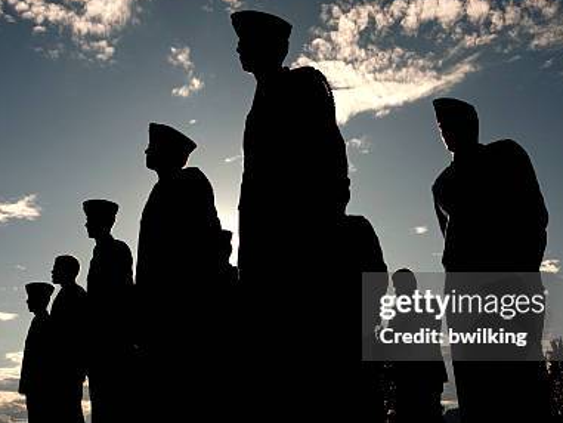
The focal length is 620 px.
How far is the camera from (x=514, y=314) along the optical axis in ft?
12.9

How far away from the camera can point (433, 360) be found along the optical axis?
749cm

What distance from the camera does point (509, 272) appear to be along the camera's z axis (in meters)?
4.01

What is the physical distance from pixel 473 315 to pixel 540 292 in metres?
0.44

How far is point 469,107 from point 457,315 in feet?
4.93

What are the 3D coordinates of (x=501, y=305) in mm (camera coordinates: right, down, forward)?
(1403, 598, 3954)

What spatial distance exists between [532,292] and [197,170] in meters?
3.05

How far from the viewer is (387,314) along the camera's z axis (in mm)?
7171

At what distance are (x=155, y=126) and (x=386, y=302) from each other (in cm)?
312

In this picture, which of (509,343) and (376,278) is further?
(376,278)

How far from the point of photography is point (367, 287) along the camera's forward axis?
4.22 meters

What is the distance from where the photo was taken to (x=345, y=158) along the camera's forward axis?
11.6 feet

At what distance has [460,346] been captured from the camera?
4.10 m

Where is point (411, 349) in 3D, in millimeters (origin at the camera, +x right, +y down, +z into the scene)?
(1551, 1651, 7404)

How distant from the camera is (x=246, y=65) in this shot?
13.0ft

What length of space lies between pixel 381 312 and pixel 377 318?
0.60m

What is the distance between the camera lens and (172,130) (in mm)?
5962

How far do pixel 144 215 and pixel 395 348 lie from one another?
349 cm

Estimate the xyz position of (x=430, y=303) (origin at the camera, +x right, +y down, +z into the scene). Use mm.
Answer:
(1910, 1183, 7946)

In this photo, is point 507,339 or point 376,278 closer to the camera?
point 507,339
